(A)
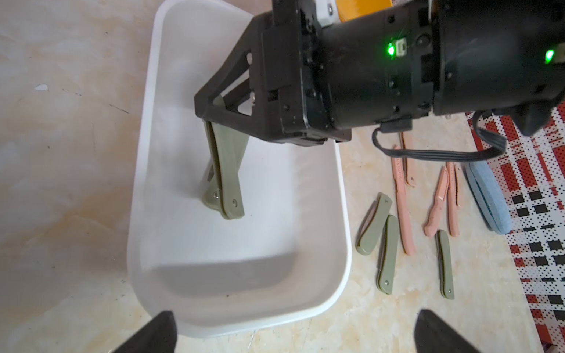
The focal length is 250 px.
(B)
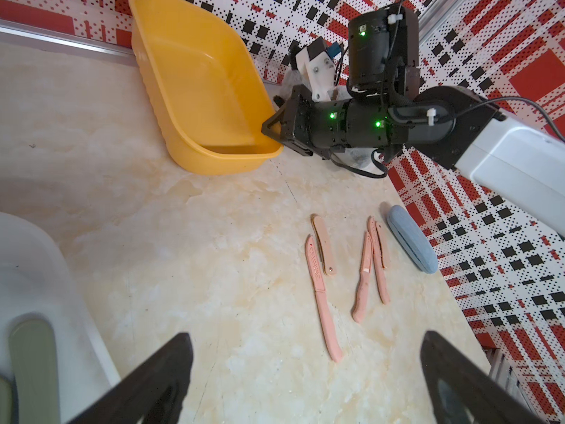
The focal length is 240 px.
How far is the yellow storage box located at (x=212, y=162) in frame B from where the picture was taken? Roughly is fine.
approx. 302 mm
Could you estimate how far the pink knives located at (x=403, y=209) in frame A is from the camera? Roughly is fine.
approx. 364 mm
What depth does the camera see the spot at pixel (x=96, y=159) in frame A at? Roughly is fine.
approx. 194 mm
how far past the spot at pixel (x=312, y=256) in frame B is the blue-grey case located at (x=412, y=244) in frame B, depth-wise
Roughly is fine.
approx. 114 mm
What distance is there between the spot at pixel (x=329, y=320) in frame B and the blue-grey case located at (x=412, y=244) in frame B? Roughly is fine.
approx. 271 mm
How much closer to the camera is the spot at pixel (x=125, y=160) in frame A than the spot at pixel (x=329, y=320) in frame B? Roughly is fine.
130 mm
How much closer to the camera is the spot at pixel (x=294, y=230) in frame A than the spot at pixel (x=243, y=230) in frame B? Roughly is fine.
74 mm
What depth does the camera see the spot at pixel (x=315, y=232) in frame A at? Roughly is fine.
approx. 244 mm
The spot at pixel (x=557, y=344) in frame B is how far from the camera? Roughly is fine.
approx. 457 mm
